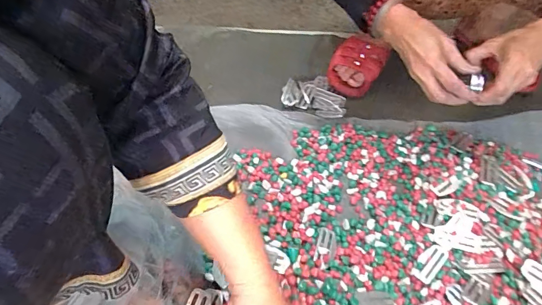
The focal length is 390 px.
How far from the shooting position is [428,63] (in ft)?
1.516

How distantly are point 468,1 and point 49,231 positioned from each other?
79.8cm

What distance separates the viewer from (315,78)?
2.463 feet

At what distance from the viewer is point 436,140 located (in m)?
0.634

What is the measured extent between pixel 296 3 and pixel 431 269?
91.8 cm

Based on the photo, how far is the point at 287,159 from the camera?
0.615 m

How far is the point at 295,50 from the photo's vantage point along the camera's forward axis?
83.4cm

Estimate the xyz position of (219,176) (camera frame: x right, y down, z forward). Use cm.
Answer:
(-4.2, 1.9, 33.1)

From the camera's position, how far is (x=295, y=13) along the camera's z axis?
1.157 meters

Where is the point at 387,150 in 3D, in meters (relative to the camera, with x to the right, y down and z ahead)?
(0.193, -0.004, 0.628)

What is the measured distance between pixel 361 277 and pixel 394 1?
0.365 m

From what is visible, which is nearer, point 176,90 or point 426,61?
point 176,90

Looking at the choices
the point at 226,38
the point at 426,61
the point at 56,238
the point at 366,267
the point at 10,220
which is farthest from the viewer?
the point at 226,38

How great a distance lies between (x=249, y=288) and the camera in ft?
1.048

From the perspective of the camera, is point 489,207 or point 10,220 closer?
point 10,220

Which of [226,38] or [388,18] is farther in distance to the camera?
[226,38]

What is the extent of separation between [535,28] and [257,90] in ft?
1.702

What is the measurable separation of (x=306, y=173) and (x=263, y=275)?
28.8cm

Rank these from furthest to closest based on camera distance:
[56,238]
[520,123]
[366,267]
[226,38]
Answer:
[226,38], [520,123], [366,267], [56,238]

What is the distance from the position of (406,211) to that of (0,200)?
51.3 cm

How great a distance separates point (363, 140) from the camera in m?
0.643

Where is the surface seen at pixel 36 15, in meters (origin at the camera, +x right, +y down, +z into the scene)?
(-0.107, -0.063, 0.188)

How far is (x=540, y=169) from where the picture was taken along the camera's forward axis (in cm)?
61.4
